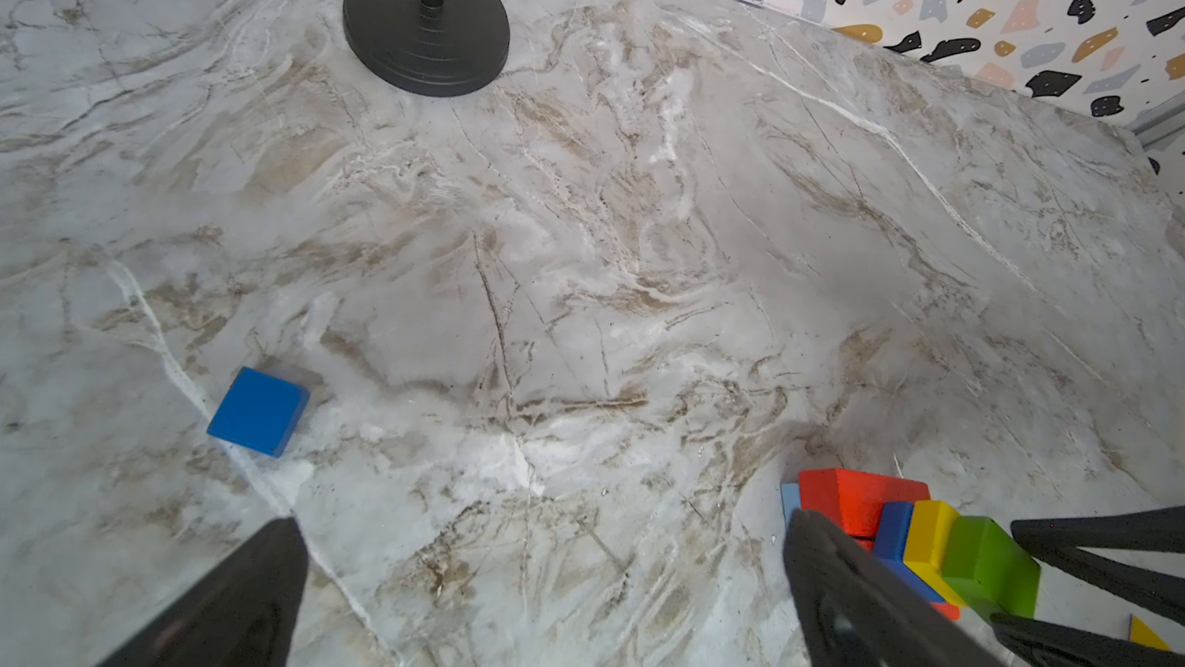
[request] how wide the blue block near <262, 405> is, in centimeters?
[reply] 3 centimeters
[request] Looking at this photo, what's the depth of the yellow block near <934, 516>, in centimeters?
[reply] 23 centimeters
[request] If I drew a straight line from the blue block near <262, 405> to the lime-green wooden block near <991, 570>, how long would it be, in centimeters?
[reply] 32 centimeters
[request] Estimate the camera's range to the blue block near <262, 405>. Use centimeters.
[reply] 22 centimeters
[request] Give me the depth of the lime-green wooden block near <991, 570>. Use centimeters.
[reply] 20 centimeters
